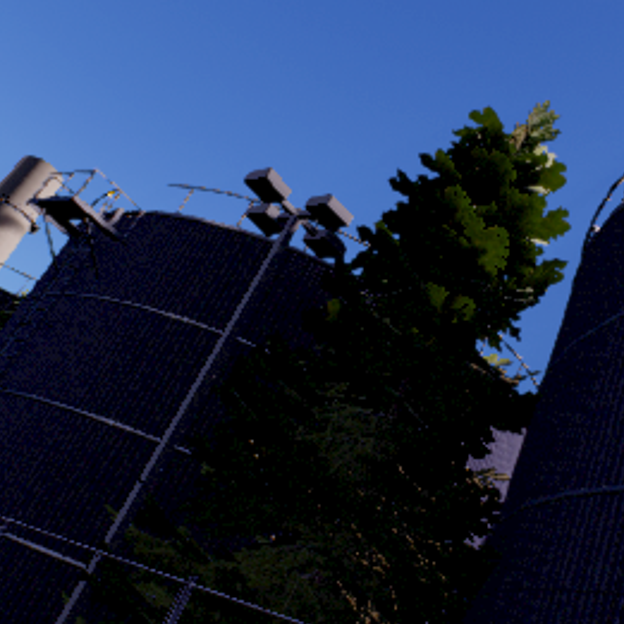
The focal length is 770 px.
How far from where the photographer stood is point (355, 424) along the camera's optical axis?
13844 mm

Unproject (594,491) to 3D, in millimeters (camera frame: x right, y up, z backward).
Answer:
(3885, -2460, -10049)

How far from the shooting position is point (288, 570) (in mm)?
12897

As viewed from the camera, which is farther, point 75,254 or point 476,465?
point 75,254

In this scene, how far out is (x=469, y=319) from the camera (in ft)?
44.7

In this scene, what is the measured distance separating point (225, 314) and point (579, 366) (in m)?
11.0

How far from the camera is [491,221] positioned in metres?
16.0

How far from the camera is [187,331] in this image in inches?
825

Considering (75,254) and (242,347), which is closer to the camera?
(242,347)

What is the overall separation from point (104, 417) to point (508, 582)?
39.3 feet

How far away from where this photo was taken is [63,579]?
1843 centimetres

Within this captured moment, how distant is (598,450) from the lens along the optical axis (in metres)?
10.5

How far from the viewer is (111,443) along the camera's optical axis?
19.8 m

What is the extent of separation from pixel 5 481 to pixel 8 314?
14940 millimetres

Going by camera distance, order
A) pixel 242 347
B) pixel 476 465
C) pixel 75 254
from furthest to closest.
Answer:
pixel 75 254
pixel 476 465
pixel 242 347

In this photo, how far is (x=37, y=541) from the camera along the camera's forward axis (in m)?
18.9

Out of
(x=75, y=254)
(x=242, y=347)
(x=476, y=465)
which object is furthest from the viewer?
(x=75, y=254)

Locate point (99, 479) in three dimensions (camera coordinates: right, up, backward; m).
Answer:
(-4.77, -3.89, -19.40)

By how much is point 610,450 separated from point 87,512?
13.0 m

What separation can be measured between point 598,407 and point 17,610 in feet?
44.7

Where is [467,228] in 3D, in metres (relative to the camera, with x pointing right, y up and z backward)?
(3.16, 1.68, -14.92)

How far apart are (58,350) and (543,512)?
14.8m
